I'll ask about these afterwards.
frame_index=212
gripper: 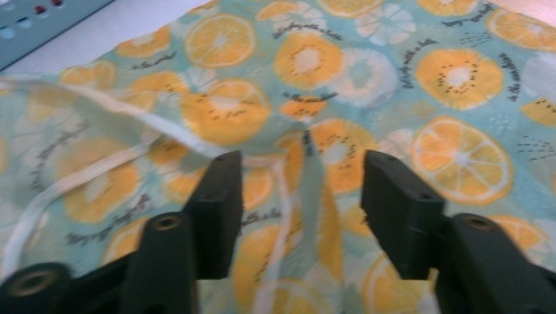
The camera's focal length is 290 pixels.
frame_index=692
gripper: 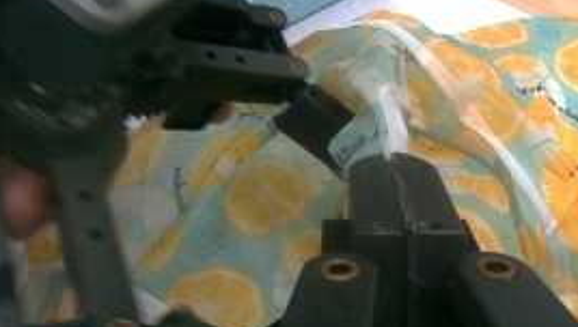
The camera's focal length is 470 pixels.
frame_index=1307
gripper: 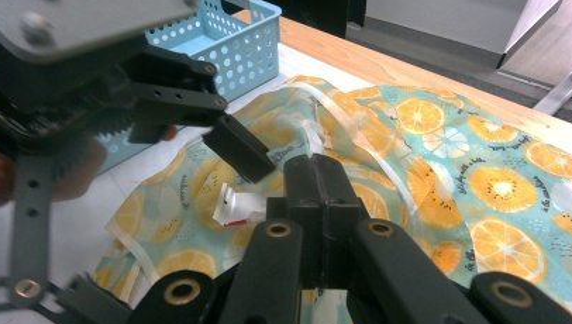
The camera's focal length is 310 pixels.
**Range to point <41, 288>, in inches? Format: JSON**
{"answer_in": 3.6}

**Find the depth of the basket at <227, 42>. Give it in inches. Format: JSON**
{"answer_in": 12.9}

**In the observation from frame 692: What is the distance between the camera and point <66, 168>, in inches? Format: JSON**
{"answer_in": 4.9}

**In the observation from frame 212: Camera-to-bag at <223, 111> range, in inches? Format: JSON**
{"answer_in": 7.1}

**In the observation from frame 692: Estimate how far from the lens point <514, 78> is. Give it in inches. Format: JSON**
{"answer_in": 10.9}

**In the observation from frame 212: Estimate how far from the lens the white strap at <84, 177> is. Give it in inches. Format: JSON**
{"answer_in": 6.6}

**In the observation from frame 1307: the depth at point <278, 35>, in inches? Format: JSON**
{"answer_in": 14.7}

